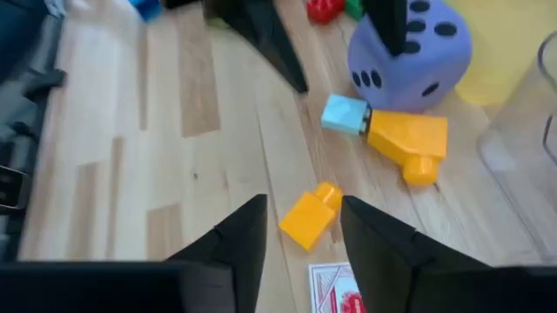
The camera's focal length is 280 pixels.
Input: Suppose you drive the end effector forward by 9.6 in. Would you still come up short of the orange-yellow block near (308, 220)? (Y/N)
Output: N.
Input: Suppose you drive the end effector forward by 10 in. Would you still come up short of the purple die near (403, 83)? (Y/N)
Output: N.
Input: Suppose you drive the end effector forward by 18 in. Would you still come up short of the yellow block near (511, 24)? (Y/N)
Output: N.
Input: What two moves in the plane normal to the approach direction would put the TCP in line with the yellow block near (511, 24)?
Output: 9.6 in right, 3.3 in up.
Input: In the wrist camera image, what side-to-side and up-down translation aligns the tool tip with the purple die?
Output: 3.5 in right, 1.3 in up.
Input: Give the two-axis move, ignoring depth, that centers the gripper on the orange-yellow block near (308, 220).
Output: 0.5 in right, 2.8 in down.
